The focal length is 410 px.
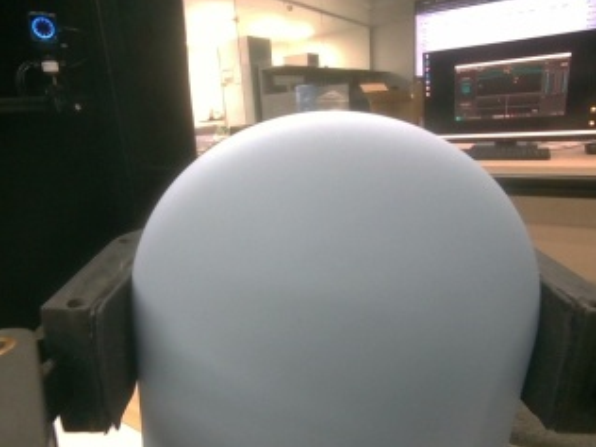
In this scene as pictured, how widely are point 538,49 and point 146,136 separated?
55.69 inches

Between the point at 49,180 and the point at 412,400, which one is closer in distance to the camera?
the point at 412,400

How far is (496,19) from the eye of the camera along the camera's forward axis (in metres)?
3.46

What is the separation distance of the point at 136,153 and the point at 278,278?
4.447 ft

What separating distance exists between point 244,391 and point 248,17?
16.656ft

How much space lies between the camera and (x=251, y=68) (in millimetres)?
4799

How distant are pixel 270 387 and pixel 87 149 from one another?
4.484 ft

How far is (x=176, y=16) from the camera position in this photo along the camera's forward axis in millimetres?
1201

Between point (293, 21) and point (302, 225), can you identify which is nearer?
point (302, 225)

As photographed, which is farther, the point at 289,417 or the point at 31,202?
the point at 31,202

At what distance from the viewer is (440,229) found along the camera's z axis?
6.9 cm

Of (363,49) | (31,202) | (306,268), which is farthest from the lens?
(363,49)

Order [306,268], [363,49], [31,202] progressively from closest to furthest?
[306,268], [31,202], [363,49]

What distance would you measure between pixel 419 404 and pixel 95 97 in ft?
4.58

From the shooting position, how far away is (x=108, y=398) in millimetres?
70

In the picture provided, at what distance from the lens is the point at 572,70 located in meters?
1.49

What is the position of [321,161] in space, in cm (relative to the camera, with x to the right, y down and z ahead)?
(0.4, -1.1, 7.1)

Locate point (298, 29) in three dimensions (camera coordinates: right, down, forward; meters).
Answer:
(0.008, -2.201, 4.632)

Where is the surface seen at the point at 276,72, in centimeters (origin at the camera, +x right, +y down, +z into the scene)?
(-26.1, -179.7, 486.6)

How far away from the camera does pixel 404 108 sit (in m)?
1.65

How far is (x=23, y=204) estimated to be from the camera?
1130 millimetres

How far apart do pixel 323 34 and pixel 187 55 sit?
3732mm

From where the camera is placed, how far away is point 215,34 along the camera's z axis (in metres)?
4.58
